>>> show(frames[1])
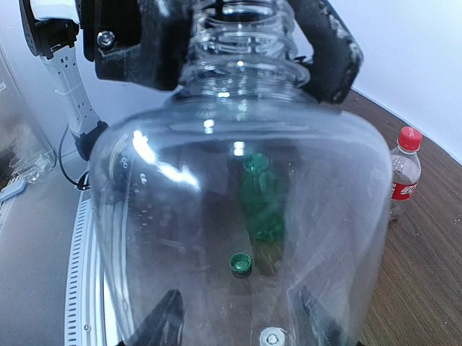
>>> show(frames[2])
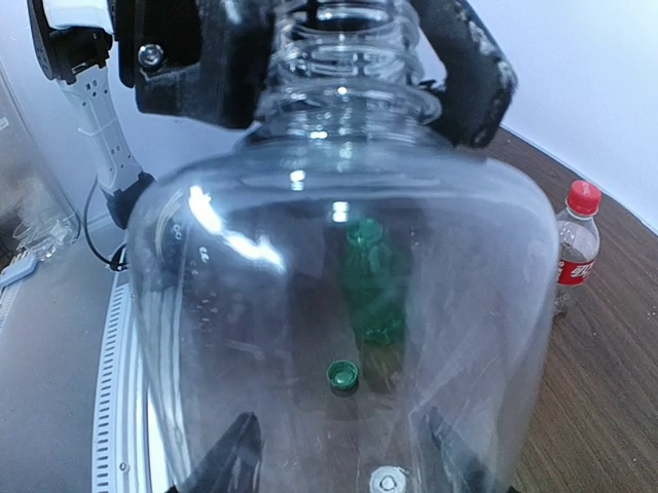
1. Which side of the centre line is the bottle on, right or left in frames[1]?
right
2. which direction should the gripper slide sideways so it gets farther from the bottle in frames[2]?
left
